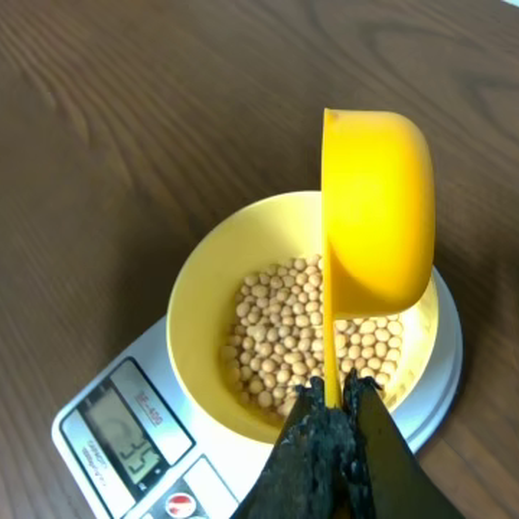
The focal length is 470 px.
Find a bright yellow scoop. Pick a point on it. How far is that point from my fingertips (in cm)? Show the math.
Where the fingertips would meet: at (321, 428), depth ≈ 9.5 cm
Bright yellow scoop: at (376, 170), depth ≈ 10.5 cm
Forward = object depth − fingertip depth = 10.5 − 9.5 = 1.0 cm
Right of the fingertips ≈ 1.2 cm
Down from the fingertips ≈ -5.4 cm
Straight-line distance = √(forward² + right² + down²) = √(1.0² + 1.2² + (-5.4)²) = 5.6 cm
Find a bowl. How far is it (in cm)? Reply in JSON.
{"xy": [267, 235], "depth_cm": 24.1}
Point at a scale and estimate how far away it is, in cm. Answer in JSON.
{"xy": [159, 463], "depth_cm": 24.0}
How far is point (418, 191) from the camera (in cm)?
10.6
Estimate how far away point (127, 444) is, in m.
0.248
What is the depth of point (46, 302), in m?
0.319
